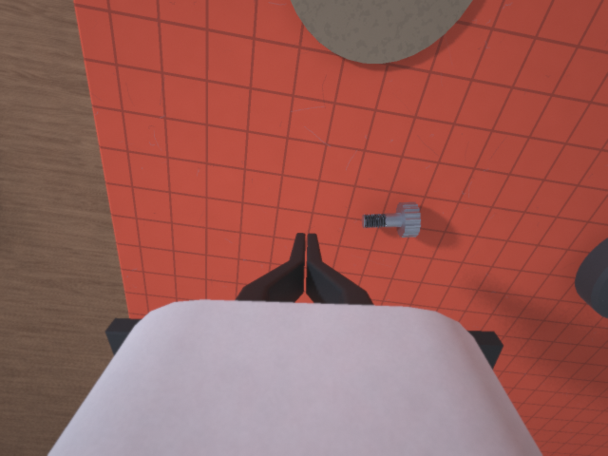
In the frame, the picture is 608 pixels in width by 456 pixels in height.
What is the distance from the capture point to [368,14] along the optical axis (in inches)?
6.29

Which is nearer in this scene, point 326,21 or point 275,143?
point 326,21

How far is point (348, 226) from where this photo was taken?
230 millimetres

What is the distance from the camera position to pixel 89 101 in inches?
32.25

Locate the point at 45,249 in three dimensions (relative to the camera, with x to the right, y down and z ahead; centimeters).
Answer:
(-88.2, 7.3, 106.4)

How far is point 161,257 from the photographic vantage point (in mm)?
244

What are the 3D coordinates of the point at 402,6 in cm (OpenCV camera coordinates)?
(5.0, -11.2, 15.8)

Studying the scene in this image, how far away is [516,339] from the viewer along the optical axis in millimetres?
294

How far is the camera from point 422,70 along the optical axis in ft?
0.580

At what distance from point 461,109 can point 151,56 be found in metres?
0.181

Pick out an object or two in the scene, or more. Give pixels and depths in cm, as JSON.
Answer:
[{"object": "bolt", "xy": [399, 219], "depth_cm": 20.8}]

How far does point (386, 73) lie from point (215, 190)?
0.130 m

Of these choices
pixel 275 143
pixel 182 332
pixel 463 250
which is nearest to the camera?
pixel 182 332

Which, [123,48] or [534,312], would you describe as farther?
[534,312]

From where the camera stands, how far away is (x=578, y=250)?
241 mm

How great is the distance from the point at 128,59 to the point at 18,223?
1.180m

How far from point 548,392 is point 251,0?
45.3cm

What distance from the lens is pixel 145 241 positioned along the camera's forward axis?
23.6 cm
